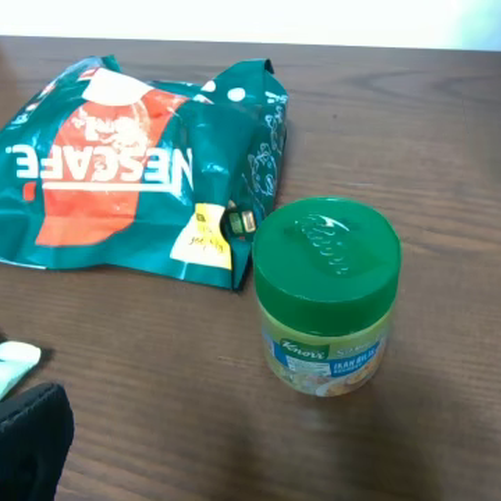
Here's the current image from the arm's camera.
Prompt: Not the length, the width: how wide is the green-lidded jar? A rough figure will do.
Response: 2 in

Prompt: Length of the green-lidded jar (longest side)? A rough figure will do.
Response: 4 in

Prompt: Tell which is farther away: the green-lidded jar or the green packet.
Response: the green packet

